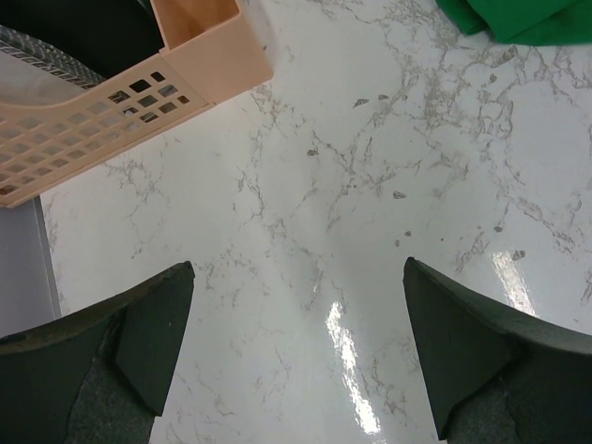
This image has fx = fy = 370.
i need the depth for pixel (x=3, y=144)
Reply in plain English.
0.306 m.
Straight-line distance, pixel (x=407, y=93) to pixel (x=311, y=401)? Reply in plain English.
0.278 m or so.
Quick one: depth of pixel (x=406, y=322)? Reply in plain English.
It's roughly 0.298 m from the lens.
Pixel (x=214, y=35) and pixel (x=407, y=93): which is further from the camera? Reply in plain English.
It would be pixel (x=407, y=93).
Depth of pixel (x=11, y=256) from the viewer? Reply in plain English.
It's 0.387 m away.
Along the viewing direction, how far away is pixel (x=560, y=232)? Reply in plain English.
0.282 m.
Would you say pixel (x=311, y=401) lies more than 0.1 m from where the camera is? Yes or no?
Yes.
